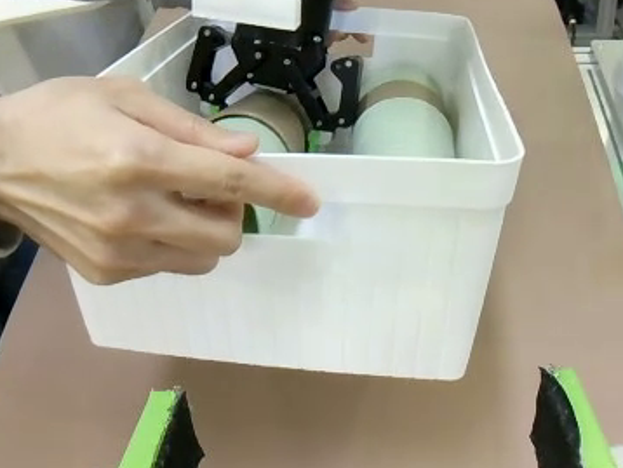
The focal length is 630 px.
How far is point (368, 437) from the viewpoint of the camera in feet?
1.53

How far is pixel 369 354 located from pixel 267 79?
24.6 centimetres

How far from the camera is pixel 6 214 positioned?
0.27 meters

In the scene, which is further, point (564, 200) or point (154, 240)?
point (564, 200)

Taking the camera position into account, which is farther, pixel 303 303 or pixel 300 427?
pixel 300 427

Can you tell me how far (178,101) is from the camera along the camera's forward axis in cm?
53.3

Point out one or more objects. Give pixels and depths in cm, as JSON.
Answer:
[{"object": "basket", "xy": [402, 284], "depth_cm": 34.1}]

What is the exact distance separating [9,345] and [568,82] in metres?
0.68

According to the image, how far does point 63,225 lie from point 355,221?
143 mm

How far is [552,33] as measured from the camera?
2.505 feet

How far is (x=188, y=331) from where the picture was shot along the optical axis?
1.273ft

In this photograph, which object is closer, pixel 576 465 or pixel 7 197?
pixel 576 465

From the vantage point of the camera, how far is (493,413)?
462 mm

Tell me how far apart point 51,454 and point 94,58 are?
2.27m

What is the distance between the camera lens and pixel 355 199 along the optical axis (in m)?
0.31

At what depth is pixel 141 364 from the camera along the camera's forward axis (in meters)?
0.54

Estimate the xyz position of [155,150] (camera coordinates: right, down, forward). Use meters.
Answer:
(-0.064, -0.034, 0.251)

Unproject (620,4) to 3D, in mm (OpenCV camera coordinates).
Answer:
(1161, -845, 2058)
